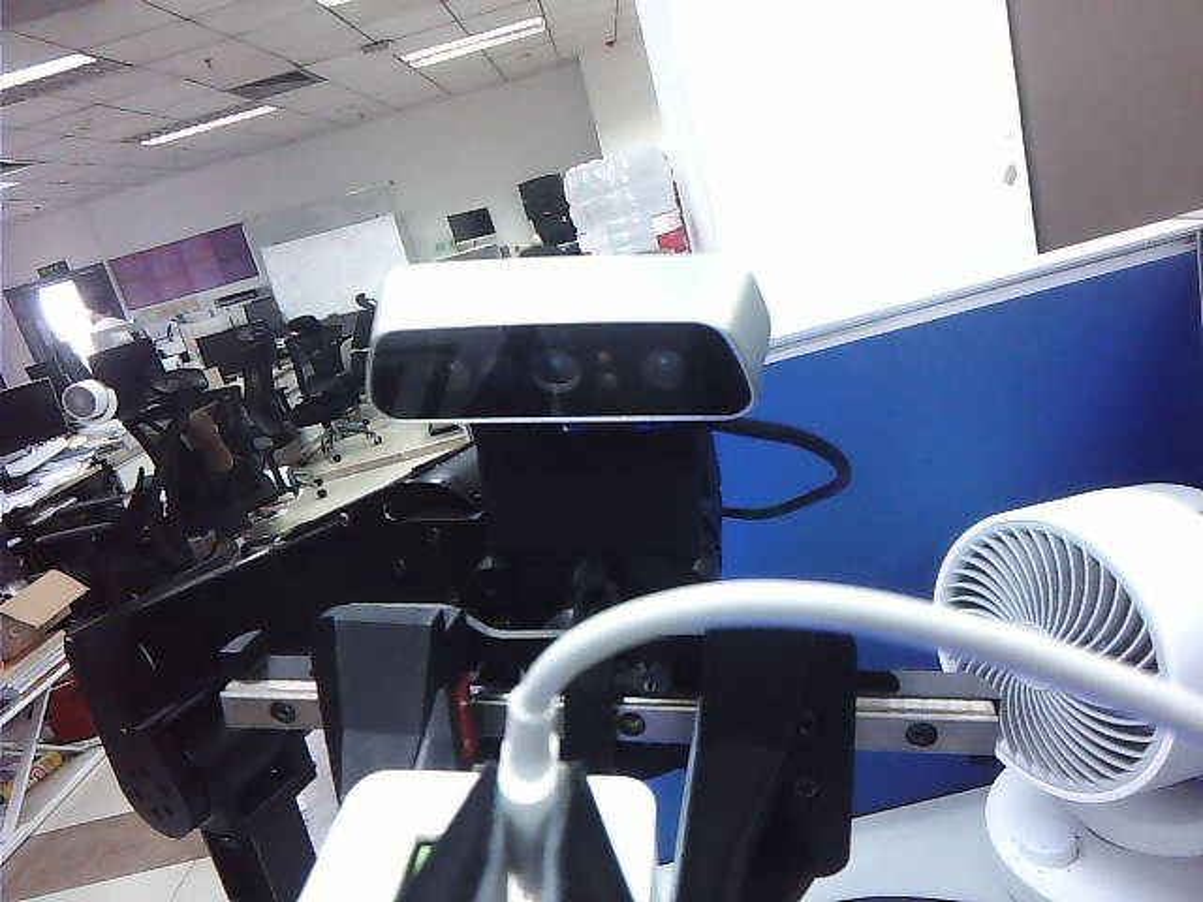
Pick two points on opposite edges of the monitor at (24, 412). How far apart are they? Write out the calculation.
True span ~ 24.5 cm
Edges: (17, 387), (34, 441)
Span in pixels = sqrt((34 - 17)**2 + (441 - 387)**2) = 57 px
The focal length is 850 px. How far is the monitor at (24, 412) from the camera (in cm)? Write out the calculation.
Depth = focal length * true span / span in pixels = 850 * 24.5 / 57 = 365.4 cm
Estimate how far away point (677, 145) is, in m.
2.01
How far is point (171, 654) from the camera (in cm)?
41.1
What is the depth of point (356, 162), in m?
6.12
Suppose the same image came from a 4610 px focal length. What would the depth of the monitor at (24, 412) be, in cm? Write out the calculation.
Depth = focal length * true span / span in pixels = 4610 * 24.5 / 57 = 1981.5 cm
